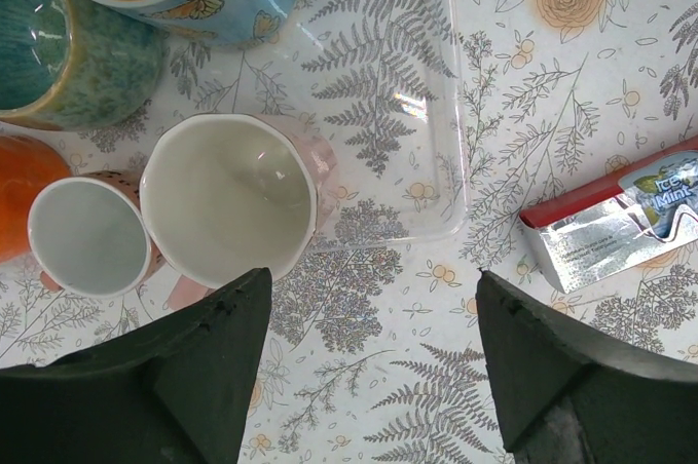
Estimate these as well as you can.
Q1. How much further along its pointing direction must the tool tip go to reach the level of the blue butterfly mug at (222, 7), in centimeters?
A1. 13.0 cm or so.

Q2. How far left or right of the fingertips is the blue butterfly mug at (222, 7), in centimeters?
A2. It comes to 7.1 cm to the left.

